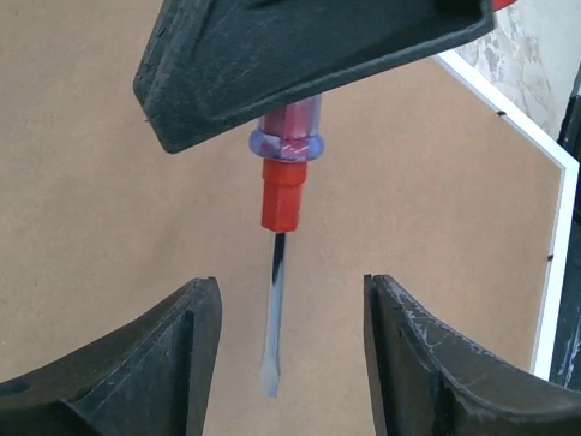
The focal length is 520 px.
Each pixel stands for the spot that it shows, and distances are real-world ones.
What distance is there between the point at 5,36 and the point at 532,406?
9.87 inches

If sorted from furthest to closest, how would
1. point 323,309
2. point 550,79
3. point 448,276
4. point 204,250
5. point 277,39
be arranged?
point 550,79 > point 448,276 > point 323,309 > point 204,250 > point 277,39

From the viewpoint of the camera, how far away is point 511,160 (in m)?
0.387

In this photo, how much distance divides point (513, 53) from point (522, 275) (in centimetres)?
20.1

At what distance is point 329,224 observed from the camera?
0.955 ft

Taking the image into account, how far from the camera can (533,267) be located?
37.0cm

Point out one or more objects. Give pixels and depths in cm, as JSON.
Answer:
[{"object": "red-and-blue-handled screwdriver", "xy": [283, 184], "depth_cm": 13.1}]

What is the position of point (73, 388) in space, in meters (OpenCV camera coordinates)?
(-0.030, 0.024, 0.074)

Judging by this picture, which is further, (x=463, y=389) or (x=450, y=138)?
(x=450, y=138)

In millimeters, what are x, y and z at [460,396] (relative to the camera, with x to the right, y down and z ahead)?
(23, 24, 69)

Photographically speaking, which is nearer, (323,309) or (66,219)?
(66,219)

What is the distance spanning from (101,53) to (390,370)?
0.209m

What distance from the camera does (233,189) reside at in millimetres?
267

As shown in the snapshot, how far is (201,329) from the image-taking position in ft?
0.410

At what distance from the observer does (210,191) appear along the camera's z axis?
0.854 ft

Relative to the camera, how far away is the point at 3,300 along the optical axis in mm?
208

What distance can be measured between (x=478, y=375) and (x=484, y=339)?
0.271m

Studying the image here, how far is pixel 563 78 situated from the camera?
0.466m
